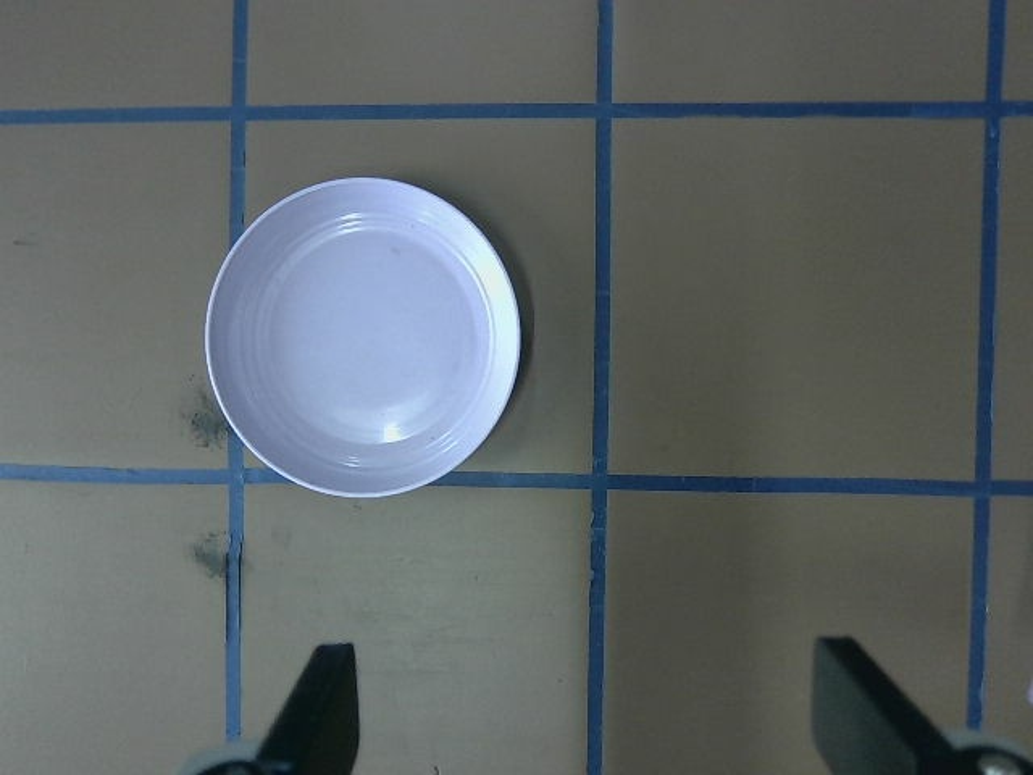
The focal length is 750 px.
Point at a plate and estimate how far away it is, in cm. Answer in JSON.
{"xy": [363, 322], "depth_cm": 48.0}
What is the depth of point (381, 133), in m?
0.482
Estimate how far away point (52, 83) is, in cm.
49.4
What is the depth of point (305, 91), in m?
0.485
